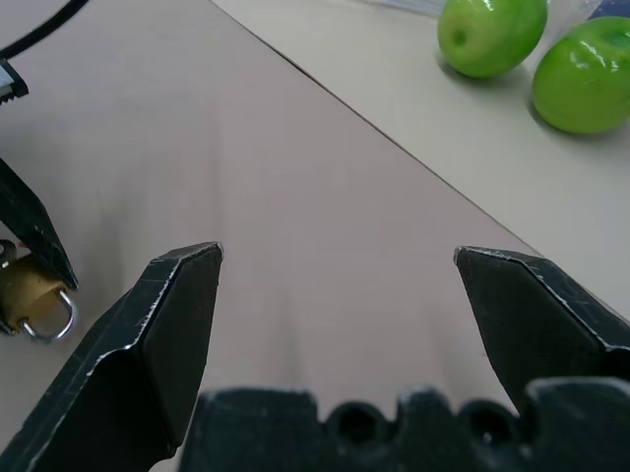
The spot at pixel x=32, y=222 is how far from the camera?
Maybe 15.0 cm.

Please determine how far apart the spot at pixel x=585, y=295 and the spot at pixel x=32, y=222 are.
About 17.8 cm apart.

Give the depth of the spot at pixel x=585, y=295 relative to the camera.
Somewhere near 6.6 cm.

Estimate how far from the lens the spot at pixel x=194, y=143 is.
I'd say 24.7 cm.

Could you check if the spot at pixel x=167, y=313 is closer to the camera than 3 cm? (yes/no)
no

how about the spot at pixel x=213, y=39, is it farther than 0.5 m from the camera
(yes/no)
no

